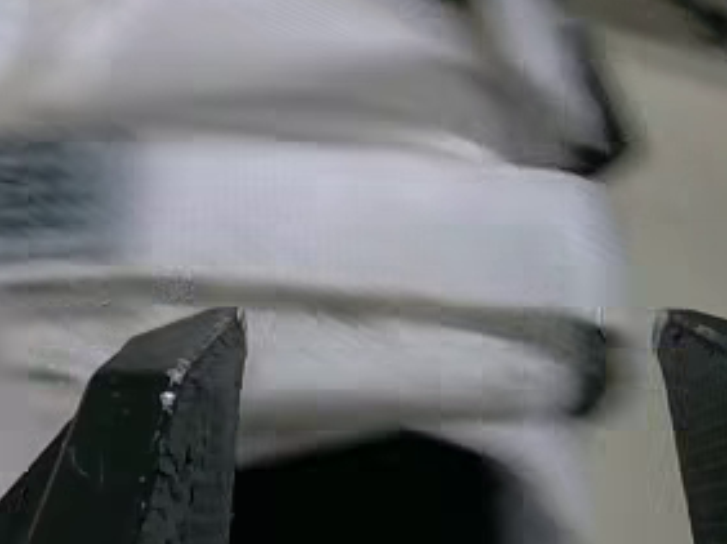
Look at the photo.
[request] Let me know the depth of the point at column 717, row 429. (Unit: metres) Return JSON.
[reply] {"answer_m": 0.094}
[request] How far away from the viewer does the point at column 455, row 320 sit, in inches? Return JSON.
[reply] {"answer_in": 4.5}
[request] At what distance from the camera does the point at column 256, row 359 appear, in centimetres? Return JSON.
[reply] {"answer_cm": 11.6}
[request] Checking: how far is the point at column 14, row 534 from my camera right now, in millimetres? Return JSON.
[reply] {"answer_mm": 69}
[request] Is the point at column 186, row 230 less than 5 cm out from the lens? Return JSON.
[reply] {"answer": false}
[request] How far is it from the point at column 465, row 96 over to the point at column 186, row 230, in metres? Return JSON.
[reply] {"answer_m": 0.055}
